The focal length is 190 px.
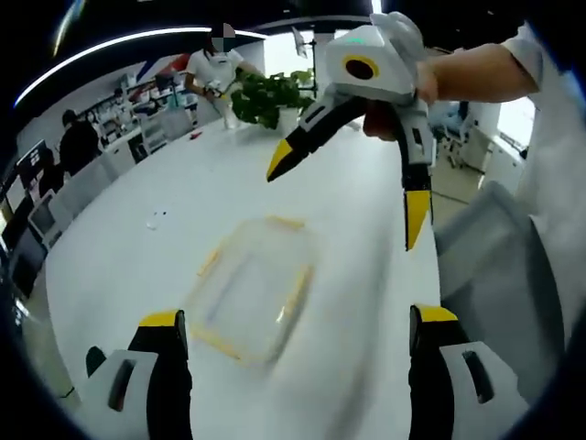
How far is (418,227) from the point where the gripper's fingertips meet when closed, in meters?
0.11

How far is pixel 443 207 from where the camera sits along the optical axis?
5.311 ft

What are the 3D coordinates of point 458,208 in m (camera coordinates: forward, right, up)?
(1.608, 1.782, 0.140)

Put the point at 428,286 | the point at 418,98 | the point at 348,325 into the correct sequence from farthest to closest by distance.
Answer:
the point at 428,286 → the point at 348,325 → the point at 418,98

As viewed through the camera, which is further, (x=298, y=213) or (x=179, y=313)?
(x=298, y=213)

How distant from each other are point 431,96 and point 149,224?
1.867ft

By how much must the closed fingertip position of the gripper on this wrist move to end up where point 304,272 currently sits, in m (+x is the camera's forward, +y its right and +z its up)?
(0.159, 0.012, -0.026)

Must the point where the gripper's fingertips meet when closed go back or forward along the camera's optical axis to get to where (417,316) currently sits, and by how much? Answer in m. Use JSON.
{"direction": "back", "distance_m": 0.043}

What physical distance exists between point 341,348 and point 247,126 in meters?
1.00

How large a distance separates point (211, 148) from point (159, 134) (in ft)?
6.66

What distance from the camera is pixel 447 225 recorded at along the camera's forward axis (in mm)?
305

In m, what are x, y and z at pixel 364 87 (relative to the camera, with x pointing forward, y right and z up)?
(0.132, 0.058, 0.116)

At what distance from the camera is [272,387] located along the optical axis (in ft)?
0.53

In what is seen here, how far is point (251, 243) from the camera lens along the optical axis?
0.33 m

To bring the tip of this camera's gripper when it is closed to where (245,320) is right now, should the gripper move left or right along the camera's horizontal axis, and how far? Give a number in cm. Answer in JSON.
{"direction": "left", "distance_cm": 6.6}

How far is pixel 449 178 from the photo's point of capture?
2044 mm

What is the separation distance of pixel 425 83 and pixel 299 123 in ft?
0.50

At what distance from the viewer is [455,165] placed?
2.35 metres

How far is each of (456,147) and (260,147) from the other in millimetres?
4417

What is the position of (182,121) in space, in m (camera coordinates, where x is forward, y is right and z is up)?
(1.828, -1.398, 1.209)

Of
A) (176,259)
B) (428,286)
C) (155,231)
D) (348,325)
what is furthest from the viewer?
(155,231)

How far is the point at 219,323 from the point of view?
0.22m

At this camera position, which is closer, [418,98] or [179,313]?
[179,313]

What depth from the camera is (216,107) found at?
1.15 metres

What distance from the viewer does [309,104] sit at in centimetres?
67.8

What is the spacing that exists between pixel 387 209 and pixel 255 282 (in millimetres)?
302

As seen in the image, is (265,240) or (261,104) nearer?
(265,240)
